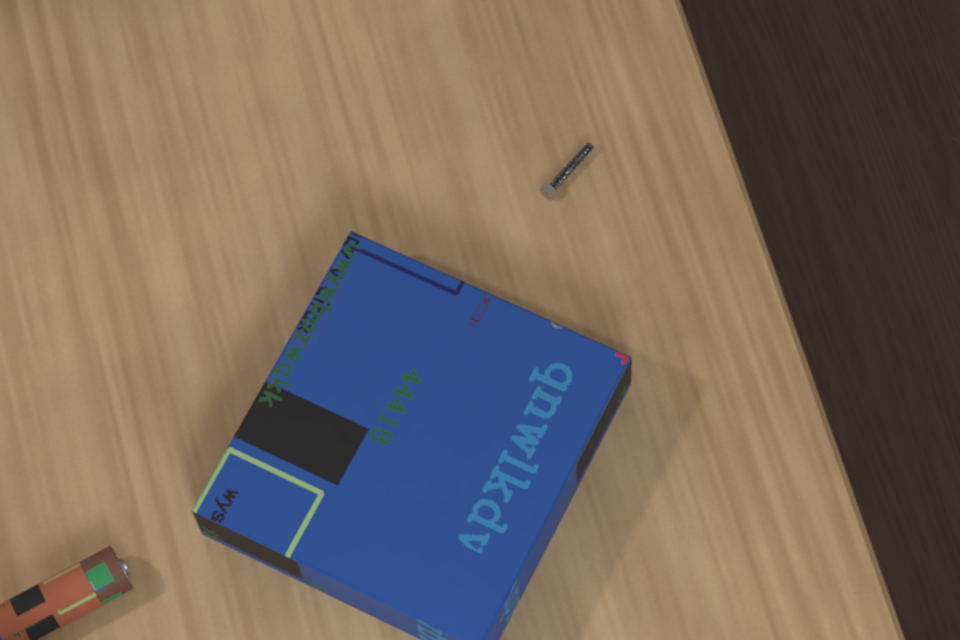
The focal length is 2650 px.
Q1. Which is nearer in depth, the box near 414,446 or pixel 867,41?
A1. box near 414,446

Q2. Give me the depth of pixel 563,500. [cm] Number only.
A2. 76

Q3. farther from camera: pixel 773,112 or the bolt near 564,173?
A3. pixel 773,112

